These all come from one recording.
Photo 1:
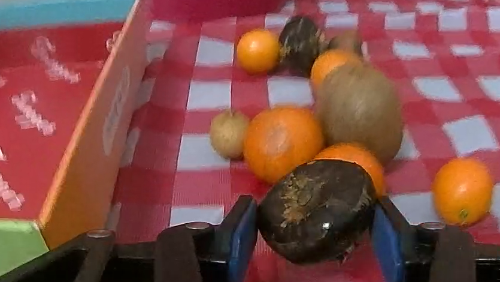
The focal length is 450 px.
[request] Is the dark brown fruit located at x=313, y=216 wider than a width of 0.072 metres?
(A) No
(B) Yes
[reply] A
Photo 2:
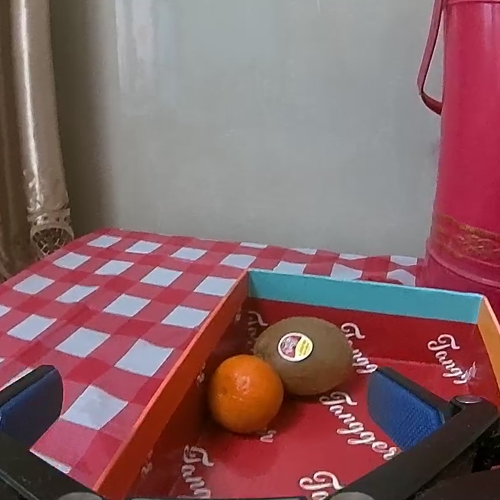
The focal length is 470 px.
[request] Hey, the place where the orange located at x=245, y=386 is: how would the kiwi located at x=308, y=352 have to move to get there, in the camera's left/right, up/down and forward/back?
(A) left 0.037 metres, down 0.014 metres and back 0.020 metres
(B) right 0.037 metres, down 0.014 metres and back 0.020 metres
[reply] A
